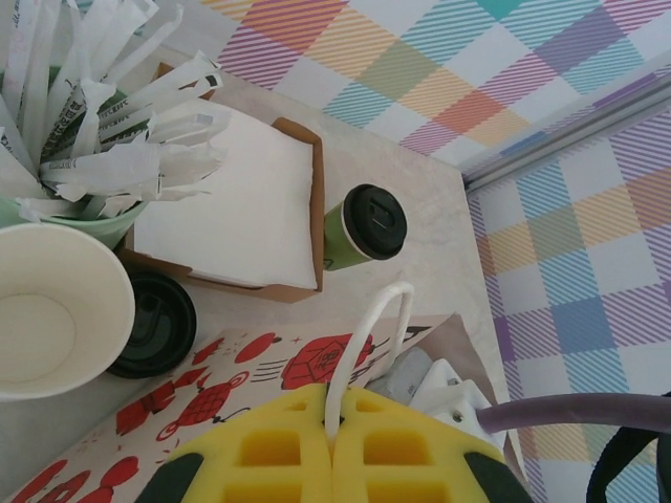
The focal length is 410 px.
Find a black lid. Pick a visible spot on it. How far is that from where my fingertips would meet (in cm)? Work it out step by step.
Where the fingertips would meet: pixel (333, 408), depth ≈ 9.3 cm
Black lid: pixel (164, 327), depth ≈ 37.3 cm
Forward = object depth − fingertip depth = 37.3 − 9.3 = 28.0 cm
Right of the fingertips ≈ -15.1 cm
Down from the fingertips ≈ 3.3 cm
Straight-line distance = √(forward² + right² + down²) = √(28.0² + (-15.1)² + 3.3²) = 32.0 cm
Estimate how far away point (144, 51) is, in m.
0.246
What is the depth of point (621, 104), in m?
0.686
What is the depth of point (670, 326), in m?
0.627
